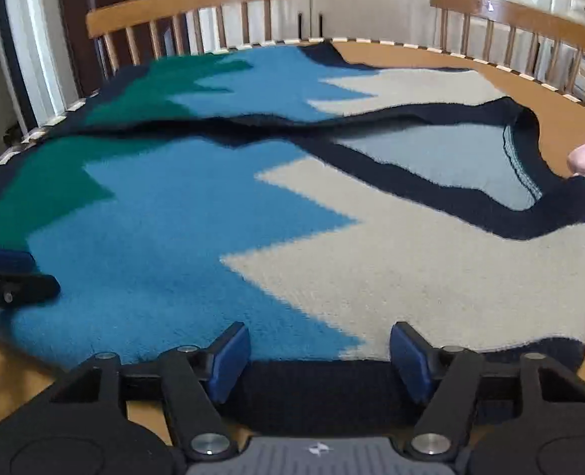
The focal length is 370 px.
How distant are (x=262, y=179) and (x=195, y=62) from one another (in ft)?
1.020

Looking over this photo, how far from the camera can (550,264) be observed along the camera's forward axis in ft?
0.547

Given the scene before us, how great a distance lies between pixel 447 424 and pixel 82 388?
8.2 centimetres

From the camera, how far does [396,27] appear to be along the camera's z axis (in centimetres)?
104.5

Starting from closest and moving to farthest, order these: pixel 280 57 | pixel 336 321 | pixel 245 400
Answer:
pixel 245 400 < pixel 336 321 < pixel 280 57

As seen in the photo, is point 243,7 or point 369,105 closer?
point 369,105

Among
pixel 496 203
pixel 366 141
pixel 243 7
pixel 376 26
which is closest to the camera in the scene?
pixel 496 203

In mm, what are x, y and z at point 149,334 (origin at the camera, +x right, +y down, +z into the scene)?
(-65, 43, 156)

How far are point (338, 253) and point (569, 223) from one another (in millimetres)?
143

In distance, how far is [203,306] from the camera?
0.562 ft

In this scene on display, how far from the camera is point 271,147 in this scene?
26.8 centimetres

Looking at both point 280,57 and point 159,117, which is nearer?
point 159,117

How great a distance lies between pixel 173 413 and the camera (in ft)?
0.218

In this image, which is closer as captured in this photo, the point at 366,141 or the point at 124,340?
the point at 124,340

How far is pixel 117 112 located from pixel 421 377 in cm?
36.9

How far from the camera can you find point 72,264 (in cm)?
20.0

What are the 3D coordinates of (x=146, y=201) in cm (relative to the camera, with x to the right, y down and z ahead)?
(-9.6, -2.4, 23.3)

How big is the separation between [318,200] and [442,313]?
4.06 inches

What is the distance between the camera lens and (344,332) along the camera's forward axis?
16.1cm

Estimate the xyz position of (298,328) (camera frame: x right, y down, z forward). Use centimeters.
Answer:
(0.2, 4.1, 16.3)

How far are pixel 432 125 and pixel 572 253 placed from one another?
0.169 meters

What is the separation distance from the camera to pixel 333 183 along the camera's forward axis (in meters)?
0.238

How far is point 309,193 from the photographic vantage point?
0.232 meters
